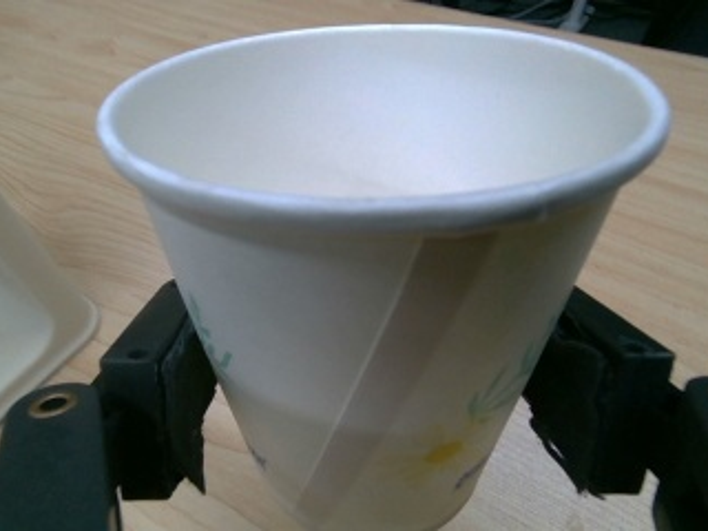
<question>How far does the camera sit from the cup @ x=386, y=299? A rough figure will do. Reply in plain English.</question>
<answer>Close to 48 mm.</answer>
<question>How far does the camera sit from the spot at pixel x=142, y=100? A rough figure will do. Reply in plain English.</question>
<answer>Close to 68 mm.</answer>
<question>How far does the camera sit from the spot at pixel x=664, y=472? A rough figure will do. Reply in plain English.</question>
<answer>Close to 69 mm.</answer>
<question>How far does the camera sit from the spot at pixel x=352, y=69? A rough figure will do. Reply in plain English.</question>
<answer>Close to 93 mm.</answer>
<question>How far does the camera sit from the spot at pixel x=286, y=155? A rough figure will do. Reply in plain English.</question>
<answer>Close to 93 mm.</answer>
<question>How far does the camera sit from the spot at pixel x=321, y=436? A rough figure will do. Reply in plain English.</question>
<answer>Close to 65 mm.</answer>
